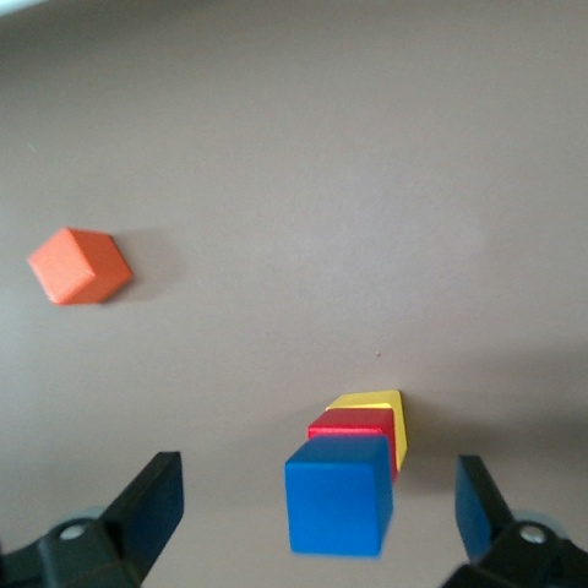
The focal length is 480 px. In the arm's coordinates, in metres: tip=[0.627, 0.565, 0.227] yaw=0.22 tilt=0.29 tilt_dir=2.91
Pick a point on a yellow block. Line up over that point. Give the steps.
Yellow block: at (386, 398)
Spot straight below the gripper: (414, 372)
Error right in the image ≈ -0.017 m
Error up in the image ≈ -0.018 m
Image right, in the arm's axes = (cos(yaw), sin(yaw)) = (cos(0.22), sin(0.22)) = (0.976, 0.218)
Image up, in the arm's axes = (-sin(yaw), cos(yaw)) = (-0.218, 0.976)
Move = error right × image right + error up × image up = -0.017 × (0.976, 0.218) + (-0.018) × (-0.218, 0.976) = (-0.013, -0.021) m
Goal = tip + move = (0.627, 0.565) + (-0.013, -0.021) = (0.614, 0.544) m
Distance to move = √((-0.013)² + (-0.021)²) = 0.025 m
Already lined up (within 0.02 m)? 0.025 ≥ 0.02, so no
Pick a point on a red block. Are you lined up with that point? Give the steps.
Red block: at (337, 422)
Spot straight below the gripper: (414, 372)
Error right in the image ≈ -0.037 m
Error up in the image ≈ -0.020 m
Image right, in the arm's axes = (cos(yaw), sin(yaw)) = (cos(0.22), sin(0.22)) = (0.976, 0.218)
Image up, in the arm's axes = (-sin(yaw), cos(yaw)) = (-0.218, 0.976)
Move = error right × image right + error up × image up = -0.037 × (0.976, 0.218) + (-0.020) × (-0.218, 0.976) = (-0.032, -0.028) m
Goal = tip + move = (0.627, 0.565) + (-0.032, -0.028) = (0.595, 0.537) m
Distance to move = √((-0.032)² + (-0.028)²) = 0.043 m
Lined up (within 0.02 m)? 0.043 ≥ 0.02, so no
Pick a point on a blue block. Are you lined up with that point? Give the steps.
Blue block: at (337, 477)
Spot straight below the gripper: (414, 372)
Error right in the image ≈ -0.016 m
Error up in the image ≈ -0.029 m
Image right, in the arm's axes = (cos(yaw), sin(yaw)) = (cos(0.22), sin(0.22)) = (0.976, 0.218)
Image up, in the arm's axes = (-sin(yaw), cos(yaw)) = (-0.218, 0.976)
Move = error right × image right + error up × image up = -0.016 × (0.976, 0.218) + (-0.029) × (-0.218, 0.976) = (-0.009, -0.032) m
Goal = tip + move = (0.627, 0.565) + (-0.009, -0.032) = (0.618, 0.533) m
Distance to move = √((-0.009)² + (-0.032)²) = 0.033 m
Lined up (within 0.02 m)? 0.033 ≥ 0.02, so no
